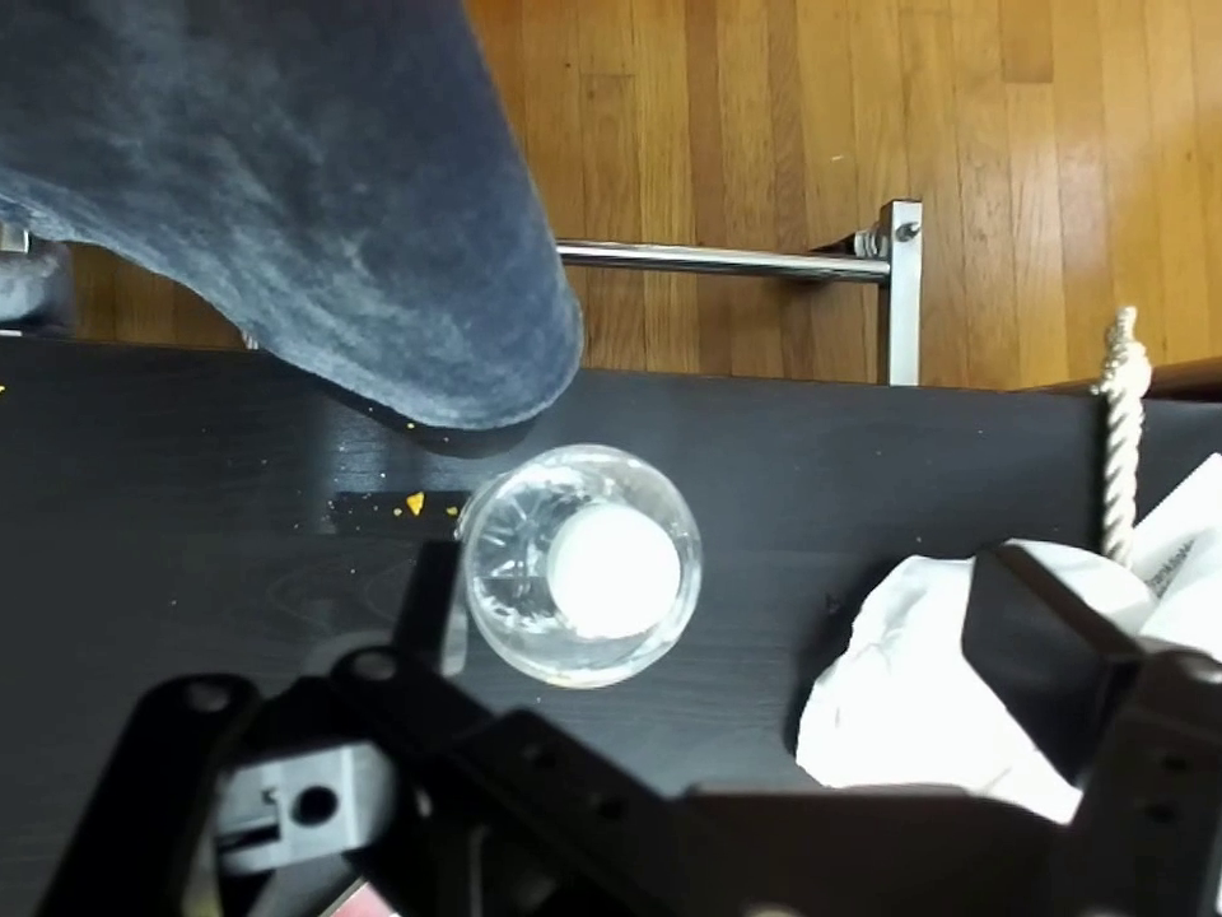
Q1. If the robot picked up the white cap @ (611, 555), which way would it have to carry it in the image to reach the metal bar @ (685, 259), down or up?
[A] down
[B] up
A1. [B] up

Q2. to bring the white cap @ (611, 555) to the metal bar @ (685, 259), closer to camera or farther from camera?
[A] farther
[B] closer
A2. [A] farther

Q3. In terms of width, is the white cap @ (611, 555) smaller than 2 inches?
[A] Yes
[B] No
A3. [A] Yes

